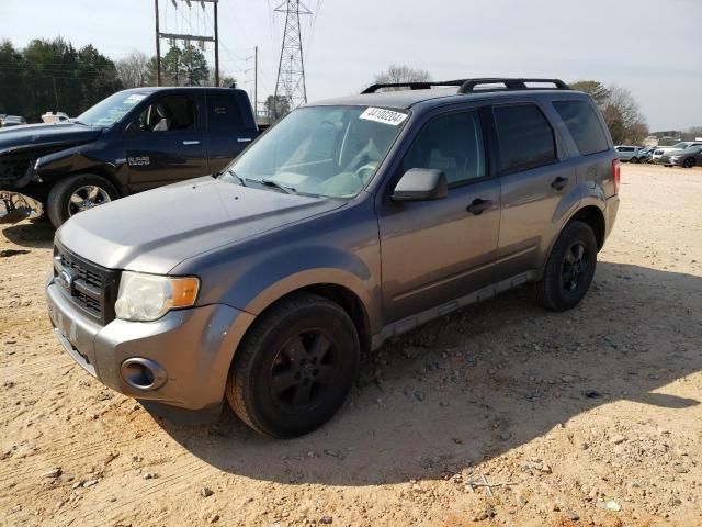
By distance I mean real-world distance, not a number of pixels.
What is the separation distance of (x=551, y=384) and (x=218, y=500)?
86.6 inches

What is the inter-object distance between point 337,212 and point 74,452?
72.4 inches

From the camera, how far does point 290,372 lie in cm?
292

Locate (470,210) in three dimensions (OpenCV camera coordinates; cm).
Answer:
(77, -35, 368)

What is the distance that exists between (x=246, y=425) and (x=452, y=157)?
2110 mm

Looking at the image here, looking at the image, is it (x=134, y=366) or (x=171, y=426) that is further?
(x=171, y=426)

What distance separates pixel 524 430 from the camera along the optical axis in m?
3.13

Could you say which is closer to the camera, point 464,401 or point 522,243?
point 464,401

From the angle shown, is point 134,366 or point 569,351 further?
point 569,351

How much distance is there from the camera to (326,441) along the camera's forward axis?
119 inches

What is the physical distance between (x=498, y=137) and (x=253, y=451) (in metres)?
2.65

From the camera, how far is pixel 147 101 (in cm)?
738

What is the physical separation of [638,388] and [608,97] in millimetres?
72559

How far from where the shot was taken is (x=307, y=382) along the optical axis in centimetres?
301

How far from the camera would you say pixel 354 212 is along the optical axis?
10.2 feet

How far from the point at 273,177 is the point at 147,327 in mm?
1487

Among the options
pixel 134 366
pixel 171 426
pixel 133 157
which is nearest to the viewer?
pixel 134 366

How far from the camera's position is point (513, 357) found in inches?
160

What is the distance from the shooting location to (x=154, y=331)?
2.52 metres

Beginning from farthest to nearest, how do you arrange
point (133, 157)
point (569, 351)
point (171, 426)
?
1. point (133, 157)
2. point (569, 351)
3. point (171, 426)

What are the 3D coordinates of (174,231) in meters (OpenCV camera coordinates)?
(-0.88, -0.16, 2.85)

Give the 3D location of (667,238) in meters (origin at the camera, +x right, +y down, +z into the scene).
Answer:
(4.41, -0.34, 7.89)

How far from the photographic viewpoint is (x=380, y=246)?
10.5ft
